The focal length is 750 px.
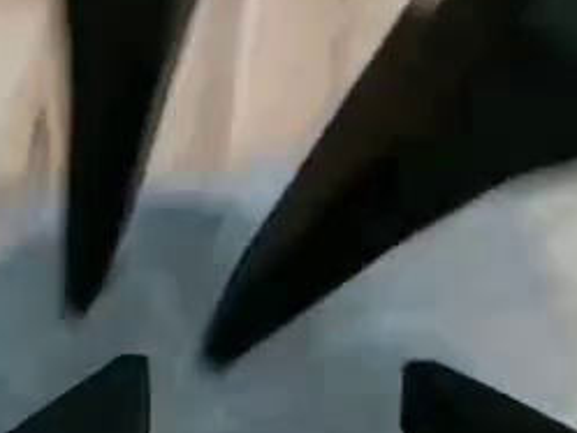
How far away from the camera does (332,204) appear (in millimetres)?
120

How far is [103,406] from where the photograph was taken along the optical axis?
0.275 feet

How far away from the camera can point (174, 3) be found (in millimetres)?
107

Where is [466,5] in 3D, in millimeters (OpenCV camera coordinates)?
(23, -28, 105)

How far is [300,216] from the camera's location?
0.405 ft

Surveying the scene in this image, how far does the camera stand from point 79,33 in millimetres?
108

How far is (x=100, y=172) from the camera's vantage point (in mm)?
119

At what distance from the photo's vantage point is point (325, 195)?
120mm

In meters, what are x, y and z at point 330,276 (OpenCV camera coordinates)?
(0.007, 0.010, 0.128)

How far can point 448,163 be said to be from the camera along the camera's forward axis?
0.381 feet

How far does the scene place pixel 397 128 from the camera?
11.3 cm
